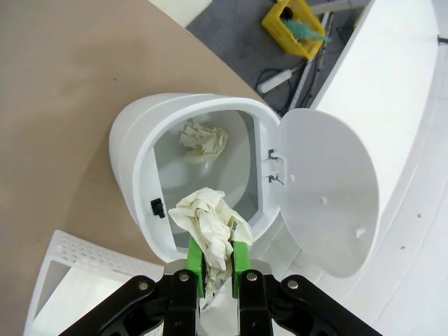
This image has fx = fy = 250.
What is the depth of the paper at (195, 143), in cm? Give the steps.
True span ≈ 5.0 cm
Edge pixels: (180, 140), (222, 149)
Apparent span = √((222 - 180)² + (149 - 140)²) = 43 px
Distance = focal length · true span / apparent span = 250 · 5.0 / 43 = 29.1 cm
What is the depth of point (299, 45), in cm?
127.7
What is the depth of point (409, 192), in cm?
106.8
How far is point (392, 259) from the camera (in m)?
1.01
